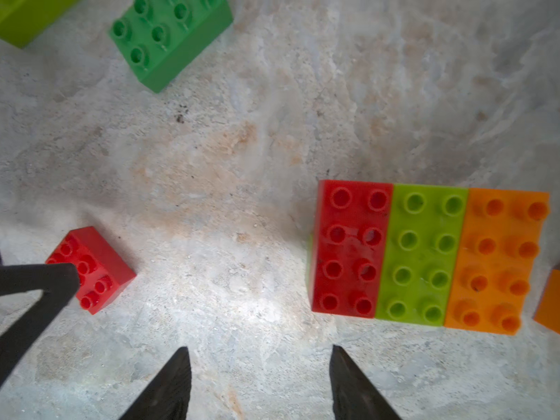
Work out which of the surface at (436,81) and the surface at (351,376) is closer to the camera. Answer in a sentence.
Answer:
In the comparison between the surface at (436,81) and the surface at (351,376), the closer to the camera is the surface at (351,376).
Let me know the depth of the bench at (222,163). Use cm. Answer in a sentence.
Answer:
The bench at (222,163) is at a depth of 15.8 cm.
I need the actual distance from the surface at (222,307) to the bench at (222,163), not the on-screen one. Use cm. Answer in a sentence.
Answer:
Between the surface at (222,307) and the bench at (222,163), the distance is 9.6 cm.
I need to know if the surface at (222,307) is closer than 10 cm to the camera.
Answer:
No
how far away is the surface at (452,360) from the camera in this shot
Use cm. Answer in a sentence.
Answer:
Seen from the camera, the surface at (452,360) lies at a depth of 16.4 cm.
